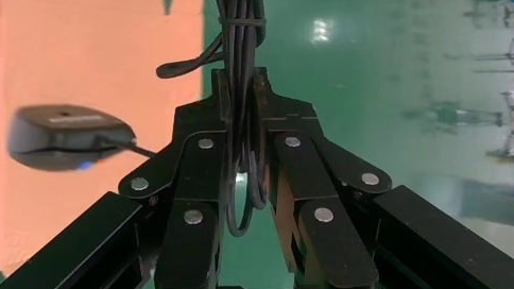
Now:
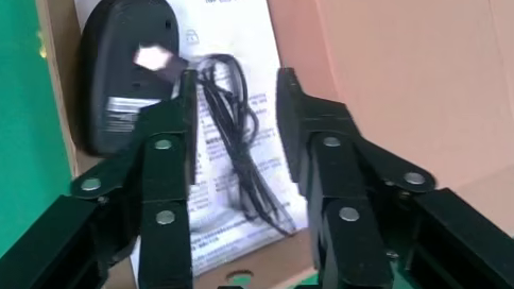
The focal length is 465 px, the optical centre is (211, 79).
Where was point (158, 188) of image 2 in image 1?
on the gripper
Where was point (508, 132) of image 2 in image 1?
hidden
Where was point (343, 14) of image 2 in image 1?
[24, 83]
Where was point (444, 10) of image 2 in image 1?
[122, 95]
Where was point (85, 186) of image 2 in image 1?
on the gripper
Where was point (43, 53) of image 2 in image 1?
out of view
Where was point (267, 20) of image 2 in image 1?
out of view
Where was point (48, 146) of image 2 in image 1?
out of view
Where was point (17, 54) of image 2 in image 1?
out of view
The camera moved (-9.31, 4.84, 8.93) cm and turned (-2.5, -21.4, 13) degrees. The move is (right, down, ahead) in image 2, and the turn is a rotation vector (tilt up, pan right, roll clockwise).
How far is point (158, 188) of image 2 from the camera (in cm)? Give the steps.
Same point in image 1: it moves with the camera, so can't triangulate
Estimated depth ≈ 9.3 cm
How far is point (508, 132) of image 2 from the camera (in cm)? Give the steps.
Same point in image 1: hidden, so can't triangulate
Estimated depth ≈ 36.6 cm
